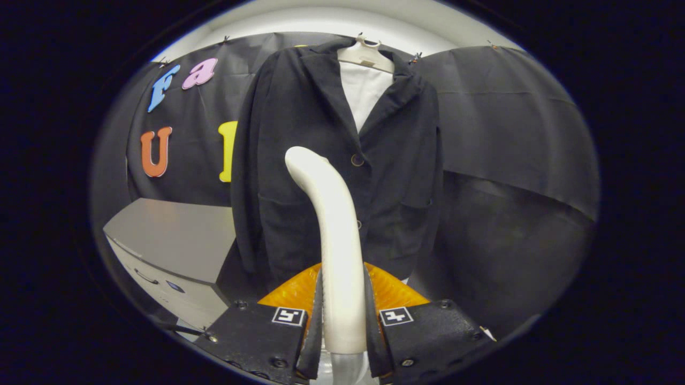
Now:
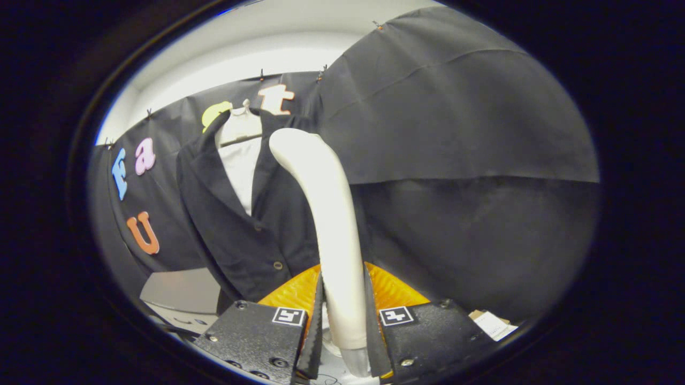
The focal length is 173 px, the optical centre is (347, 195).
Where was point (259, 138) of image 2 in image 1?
[388, 73]
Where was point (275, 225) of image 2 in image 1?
[380, 168]
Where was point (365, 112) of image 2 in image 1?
[466, 105]
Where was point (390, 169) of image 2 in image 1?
[476, 164]
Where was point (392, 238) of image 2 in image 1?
[440, 235]
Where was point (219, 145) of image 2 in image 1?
[339, 59]
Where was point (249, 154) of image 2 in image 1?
[376, 80]
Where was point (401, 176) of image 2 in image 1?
[485, 174]
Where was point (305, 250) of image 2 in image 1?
[394, 214]
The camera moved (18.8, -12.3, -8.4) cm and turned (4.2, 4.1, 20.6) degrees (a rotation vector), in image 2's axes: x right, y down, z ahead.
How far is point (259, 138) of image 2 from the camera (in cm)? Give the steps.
Match in image 1: (388, 73)
Lens distortion: too large to triangulate
Estimated depth ~ 36.7 cm
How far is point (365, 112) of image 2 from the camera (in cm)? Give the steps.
Match in image 1: (466, 105)
Lens distortion: too large to triangulate
Estimated depth ~ 58.1 cm
